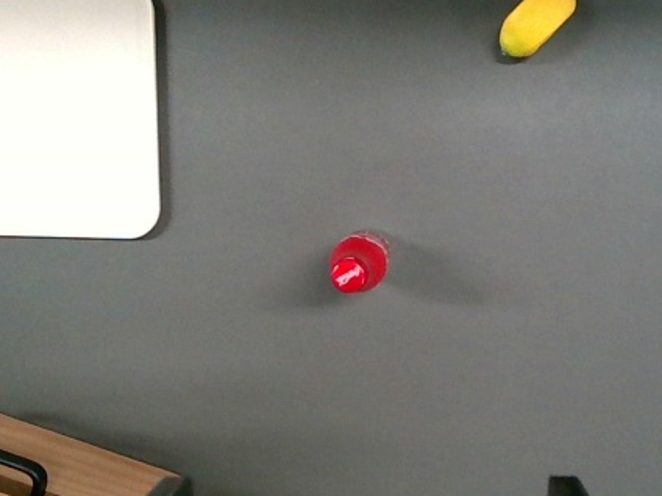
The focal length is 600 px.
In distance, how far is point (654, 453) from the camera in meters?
0.629

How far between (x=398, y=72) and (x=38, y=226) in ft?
1.386

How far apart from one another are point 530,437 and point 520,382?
0.215 ft

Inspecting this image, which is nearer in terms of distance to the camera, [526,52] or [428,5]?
[526,52]

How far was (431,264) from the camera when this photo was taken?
2.105 feet

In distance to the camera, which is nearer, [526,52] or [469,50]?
[526,52]

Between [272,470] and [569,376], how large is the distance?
0.352 meters

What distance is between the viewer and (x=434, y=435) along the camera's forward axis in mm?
659

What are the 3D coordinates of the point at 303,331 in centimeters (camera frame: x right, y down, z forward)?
(-2.9, 9.2, 66.7)

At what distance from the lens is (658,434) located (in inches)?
24.66

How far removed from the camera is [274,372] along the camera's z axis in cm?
67.6

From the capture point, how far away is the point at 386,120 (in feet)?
2.079

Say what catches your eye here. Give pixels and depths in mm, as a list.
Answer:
- pale tray (22, 103): 682 mm

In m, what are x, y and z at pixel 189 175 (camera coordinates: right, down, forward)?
(-0.148, -0.076, 0.667)

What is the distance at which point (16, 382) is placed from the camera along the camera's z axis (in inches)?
28.22

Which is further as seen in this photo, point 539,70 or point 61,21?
point 61,21

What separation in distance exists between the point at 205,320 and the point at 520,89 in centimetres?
41.9

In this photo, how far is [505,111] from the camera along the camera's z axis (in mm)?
616
